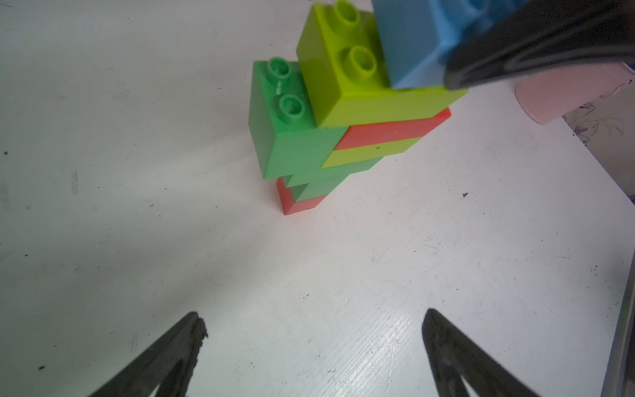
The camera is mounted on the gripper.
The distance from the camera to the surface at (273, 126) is 80 mm.
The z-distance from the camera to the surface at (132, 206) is 174 mm.
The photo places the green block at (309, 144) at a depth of 91 mm.
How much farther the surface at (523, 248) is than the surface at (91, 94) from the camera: 112 mm.
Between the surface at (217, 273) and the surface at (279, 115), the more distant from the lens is the surface at (217, 273).
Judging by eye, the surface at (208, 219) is 189 mm from the camera.
